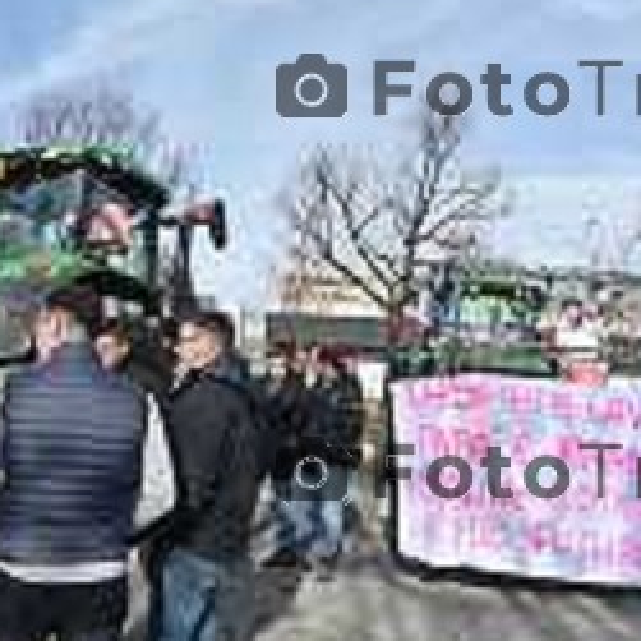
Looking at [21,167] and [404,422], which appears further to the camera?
[21,167]

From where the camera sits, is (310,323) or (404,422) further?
(310,323)

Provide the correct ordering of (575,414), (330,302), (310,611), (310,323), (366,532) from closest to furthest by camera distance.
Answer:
(310,611), (575,414), (366,532), (310,323), (330,302)

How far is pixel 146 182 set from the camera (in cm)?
1184

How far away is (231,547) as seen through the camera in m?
5.10

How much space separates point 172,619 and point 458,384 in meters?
4.33

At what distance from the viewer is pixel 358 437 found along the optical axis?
31.4 feet

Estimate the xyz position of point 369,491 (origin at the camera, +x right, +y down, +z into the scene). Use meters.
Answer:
(0.50, 1.77, 14.37)

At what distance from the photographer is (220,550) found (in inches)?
200

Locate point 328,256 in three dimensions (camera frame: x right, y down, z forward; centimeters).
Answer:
(13, -124, 2727)

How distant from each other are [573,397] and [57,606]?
5489 mm

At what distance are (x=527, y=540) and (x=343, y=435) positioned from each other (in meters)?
1.37

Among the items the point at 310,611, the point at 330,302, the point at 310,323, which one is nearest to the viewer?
the point at 310,611

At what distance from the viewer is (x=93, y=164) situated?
1117 cm

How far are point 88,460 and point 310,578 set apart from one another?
188 inches

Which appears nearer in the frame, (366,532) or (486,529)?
(486,529)

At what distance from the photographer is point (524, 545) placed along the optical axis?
29.3 ft

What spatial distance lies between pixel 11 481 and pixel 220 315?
149 centimetres

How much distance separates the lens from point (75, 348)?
14.1 ft

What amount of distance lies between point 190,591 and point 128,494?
0.94 m

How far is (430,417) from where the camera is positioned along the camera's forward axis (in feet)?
30.3

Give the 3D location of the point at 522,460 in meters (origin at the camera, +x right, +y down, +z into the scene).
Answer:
(1.30, 0.91, 9.15)

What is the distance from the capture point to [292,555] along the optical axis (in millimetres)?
9233
